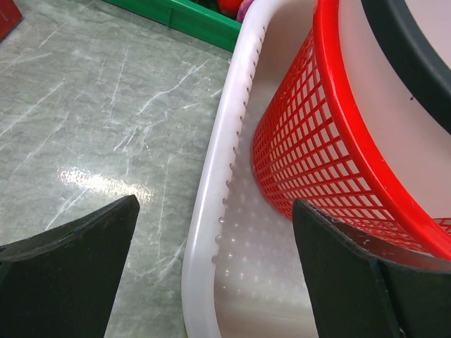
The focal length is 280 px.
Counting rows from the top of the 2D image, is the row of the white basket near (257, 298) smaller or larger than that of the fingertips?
The row number is larger for the white basket near (257, 298).
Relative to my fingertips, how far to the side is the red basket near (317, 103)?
For the red basket near (317, 103): 5.8 centimetres right.
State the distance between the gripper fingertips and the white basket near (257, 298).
It's 21.5 centimetres.
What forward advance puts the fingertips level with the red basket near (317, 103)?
Around 4.9 centimetres forward.
